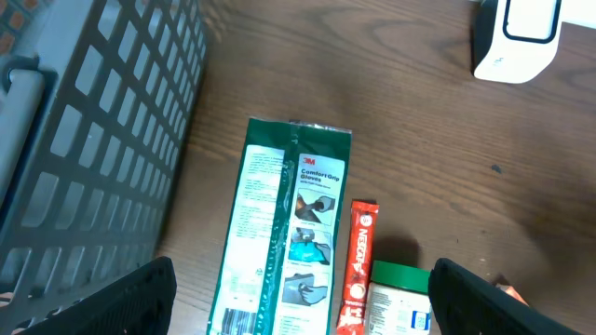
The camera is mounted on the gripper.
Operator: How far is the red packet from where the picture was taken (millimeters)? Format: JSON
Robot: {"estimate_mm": 382}
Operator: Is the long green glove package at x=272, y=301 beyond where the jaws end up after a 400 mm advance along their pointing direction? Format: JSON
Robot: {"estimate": false}
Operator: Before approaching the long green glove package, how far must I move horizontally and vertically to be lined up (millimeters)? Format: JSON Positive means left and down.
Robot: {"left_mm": 31, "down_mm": 212}
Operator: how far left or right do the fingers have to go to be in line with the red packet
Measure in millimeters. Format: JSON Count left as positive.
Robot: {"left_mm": -83}
